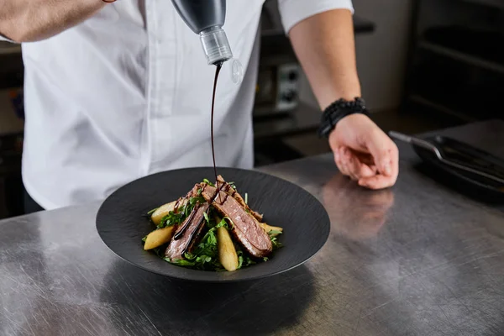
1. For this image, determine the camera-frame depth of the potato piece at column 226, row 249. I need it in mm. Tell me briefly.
Depth: 1123 millimetres.
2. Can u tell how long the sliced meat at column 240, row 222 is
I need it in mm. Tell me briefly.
I'd guess 109 millimetres.
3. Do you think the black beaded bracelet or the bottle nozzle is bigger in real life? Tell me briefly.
That's the black beaded bracelet.
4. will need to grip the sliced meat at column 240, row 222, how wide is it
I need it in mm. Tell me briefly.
Probably around 30 millimetres.
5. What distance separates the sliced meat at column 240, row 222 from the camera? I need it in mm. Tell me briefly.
I'd say 1152 millimetres.
